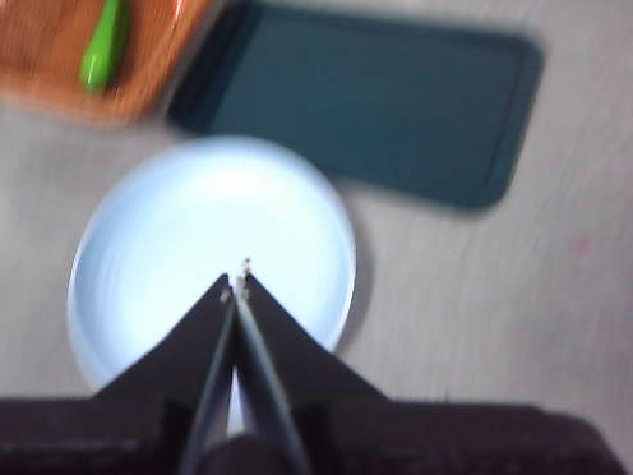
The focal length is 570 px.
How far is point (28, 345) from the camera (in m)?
0.42
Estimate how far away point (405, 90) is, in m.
0.44
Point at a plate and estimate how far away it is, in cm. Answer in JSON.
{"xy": [202, 231], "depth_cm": 43.1}
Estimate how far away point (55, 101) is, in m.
0.45
